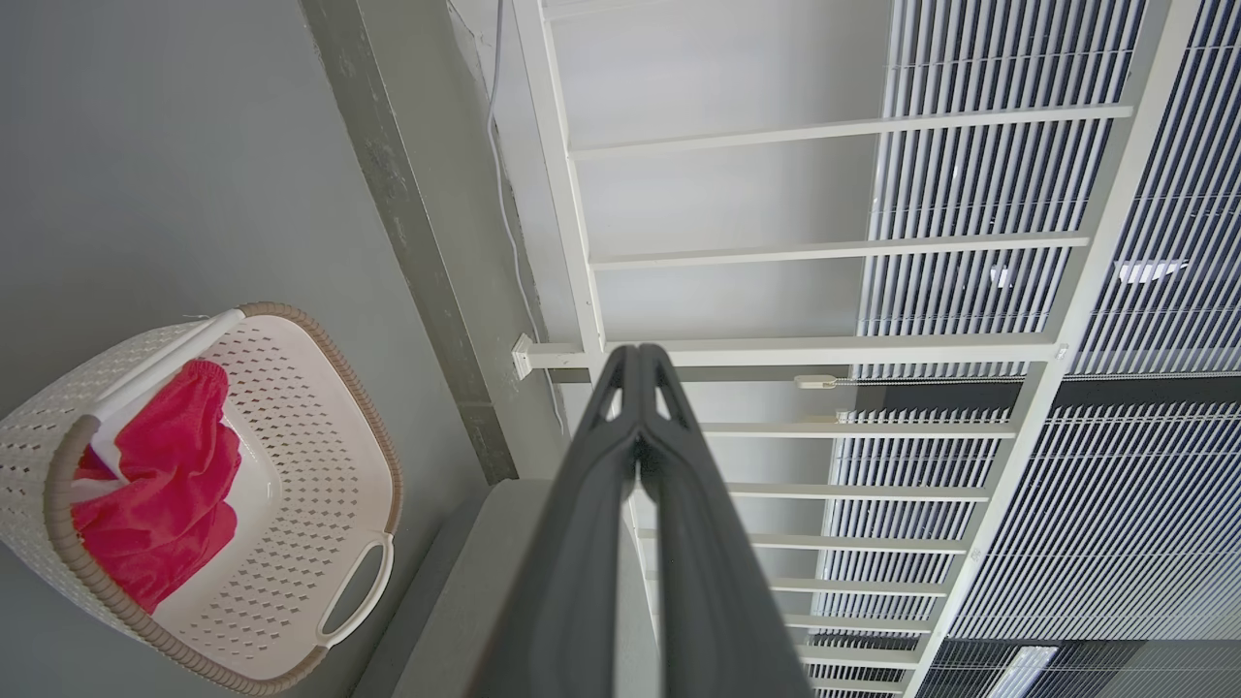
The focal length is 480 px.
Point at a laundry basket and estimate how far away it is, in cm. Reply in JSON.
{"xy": [312, 500], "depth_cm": 51.1}
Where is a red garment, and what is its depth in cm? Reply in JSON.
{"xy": [157, 526], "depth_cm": 29.9}
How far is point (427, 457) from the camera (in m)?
0.797
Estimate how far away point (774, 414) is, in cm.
121.3
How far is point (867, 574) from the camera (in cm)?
126.0
